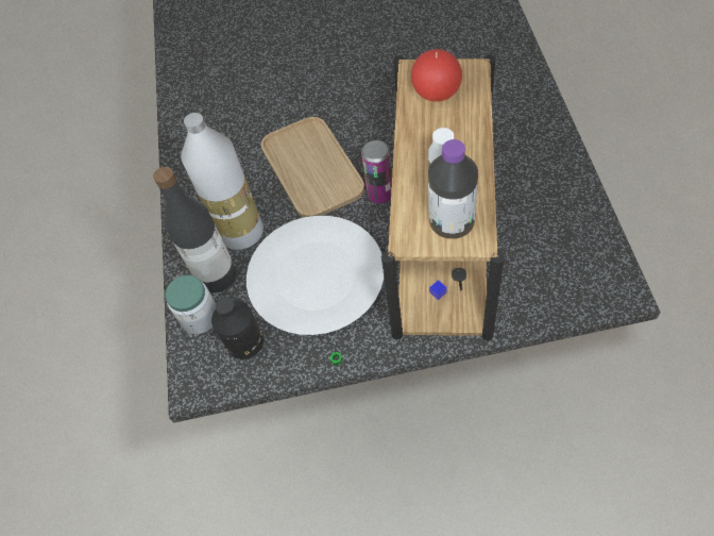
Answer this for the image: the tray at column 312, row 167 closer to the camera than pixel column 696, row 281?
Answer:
Yep.
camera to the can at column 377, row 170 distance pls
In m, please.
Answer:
~1.31 metres.
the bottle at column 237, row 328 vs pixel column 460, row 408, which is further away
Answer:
Pixel column 460, row 408.
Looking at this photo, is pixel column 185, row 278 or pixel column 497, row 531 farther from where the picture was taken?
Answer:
Pixel column 497, row 531.
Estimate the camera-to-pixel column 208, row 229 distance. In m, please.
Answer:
~1.20 metres.
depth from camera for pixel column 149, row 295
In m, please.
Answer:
~2.26 metres.
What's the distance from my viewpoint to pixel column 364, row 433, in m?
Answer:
~1.95 metres.
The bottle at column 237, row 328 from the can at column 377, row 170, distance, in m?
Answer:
~0.39 metres.
